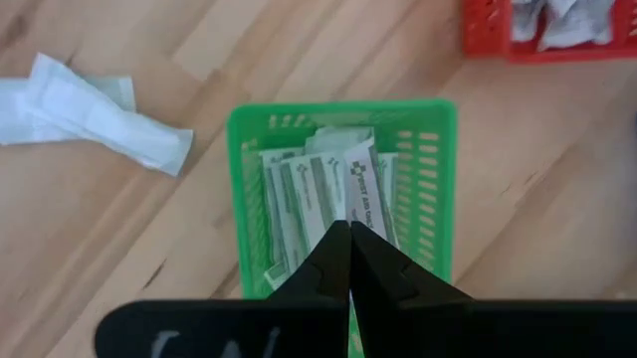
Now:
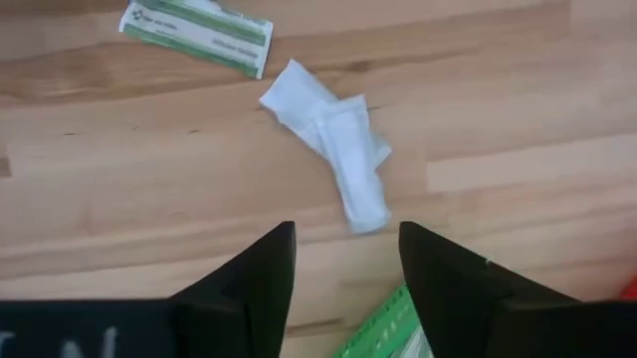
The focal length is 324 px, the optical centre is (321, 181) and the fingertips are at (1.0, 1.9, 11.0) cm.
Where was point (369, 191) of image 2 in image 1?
[147, 130]
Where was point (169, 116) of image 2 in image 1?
out of view
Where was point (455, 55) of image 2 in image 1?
out of view
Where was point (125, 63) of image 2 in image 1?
out of view
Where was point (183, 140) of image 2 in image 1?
out of view
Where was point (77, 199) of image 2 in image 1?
out of view
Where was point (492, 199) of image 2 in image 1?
[261, 37]
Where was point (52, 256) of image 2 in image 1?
out of view
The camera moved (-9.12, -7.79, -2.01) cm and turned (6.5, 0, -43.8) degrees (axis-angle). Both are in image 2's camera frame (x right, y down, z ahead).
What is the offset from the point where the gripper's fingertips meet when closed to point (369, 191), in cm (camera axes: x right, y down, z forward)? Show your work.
Same point in image 1: (147, 130)
Lens distortion: small
Without the rotation = (147, 130) rotated by (-6.5, 0, 43.8) degrees = (220, 61)
Shift in x = 220 - 369 = -149 px
Pixels from centre = 220 - 321 = -101 px
Depth = (focal length × move right - pixels from centre × move ahead) / shift = (324 × (-9.12) - (-101) × (-2.01)) / (-149) = (-2954.88 - 203.01) / (-149) = -3157.89 / (-149) = 21.2 cm
Right of the camera = (x - centre x) × depth / focal length = (369 - 321) × 21.2 / 324 = 3.1 cm
Down from the camera = (y - centre y) × depth / focal length = (191 - 181) × 21.2 / 324 = 0.7 cm
From the fingertips = (right, down, depth) - fingertips = (3.1, 0.7, 21.2) - (1.0, 1.9, 11.0) = (2.1, -1.2, 10.2) cm
Is that point where the fingertips would close? no
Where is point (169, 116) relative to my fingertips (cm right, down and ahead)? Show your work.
Same point in image 1: out of view, so can't triangulate
Depth by eye ≈ 20.0 cm
Right of the camera = (x - centre x) × depth / focal length = (169 - 321) × 20.0 / 324 = -9.4 cm
Down from the camera = (y - centre y) × depth / focal length = (116 - 181) × 20.0 / 324 = -4.0 cm
From the fingertips = (right, down, depth) - fingertips = (-9.4, -4.0, 20.0) - (1.0, 1.9, 11.0) = (-10.4, -5.9, 9.0) cm
Is that point where the fingertips would close? no
